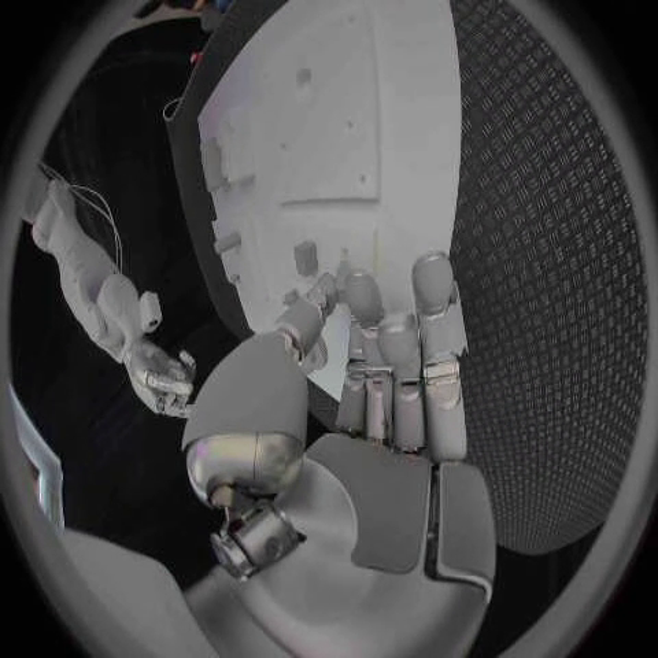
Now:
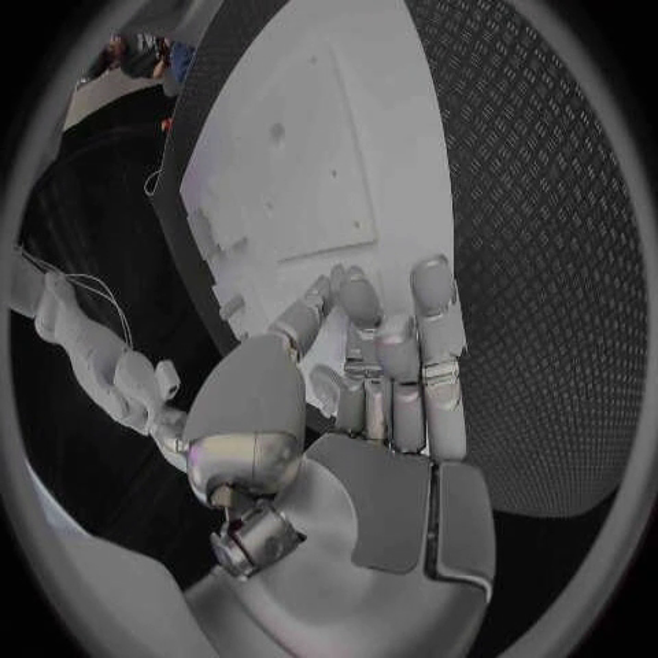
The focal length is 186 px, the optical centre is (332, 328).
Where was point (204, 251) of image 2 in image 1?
[211, 183]
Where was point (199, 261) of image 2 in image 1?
[203, 192]
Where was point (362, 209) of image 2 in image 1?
[371, 166]
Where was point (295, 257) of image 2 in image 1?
[298, 202]
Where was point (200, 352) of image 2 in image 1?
[190, 294]
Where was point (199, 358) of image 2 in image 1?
[188, 299]
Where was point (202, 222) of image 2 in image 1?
[214, 153]
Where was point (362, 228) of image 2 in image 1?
[367, 183]
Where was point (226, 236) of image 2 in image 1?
[235, 170]
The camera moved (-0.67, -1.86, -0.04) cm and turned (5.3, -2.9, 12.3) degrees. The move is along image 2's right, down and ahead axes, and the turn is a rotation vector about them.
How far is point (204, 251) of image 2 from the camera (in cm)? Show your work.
Same point in image 1: (211, 183)
Lens distortion: too large to triangulate
Depth ≈ 21.4 cm
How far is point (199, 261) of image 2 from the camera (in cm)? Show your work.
Same point in image 1: (203, 192)
Lens distortion: too large to triangulate
Depth ≈ 32.8 cm
